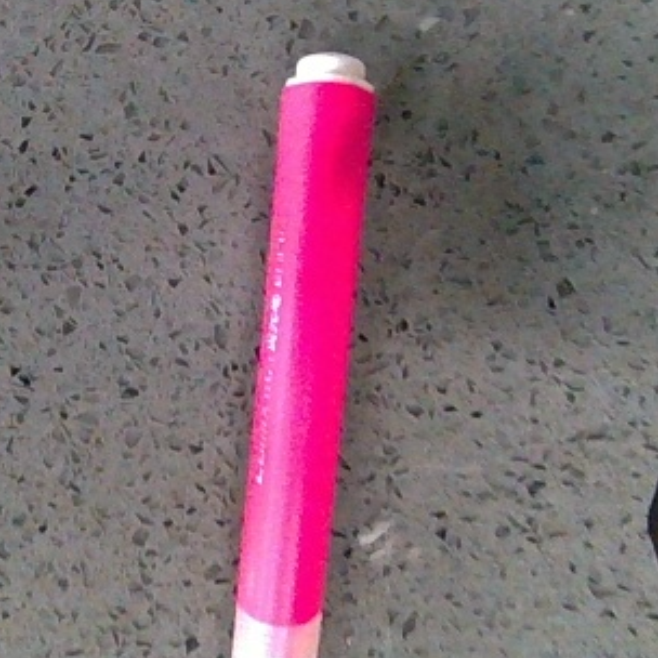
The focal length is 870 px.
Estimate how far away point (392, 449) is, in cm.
15.2
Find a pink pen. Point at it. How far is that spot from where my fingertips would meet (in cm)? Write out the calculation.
Where the fingertips would meet: pixel (281, 485), depth ≈ 10.0 cm
Pink pen: pixel (330, 98), depth ≈ 13.8 cm
Forward = object depth − fingertip depth = 13.8 − 10.0 = 3.8 cm
Right of the fingertips ≈ 1.1 cm
Down from the fingertips ≈ -5.4 cm
Distance = √(forward² + right² + down²) = √(3.8² + 1.1² + (-5.4)²) = 6.7 cm
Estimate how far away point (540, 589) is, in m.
0.15
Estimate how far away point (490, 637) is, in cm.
15.1
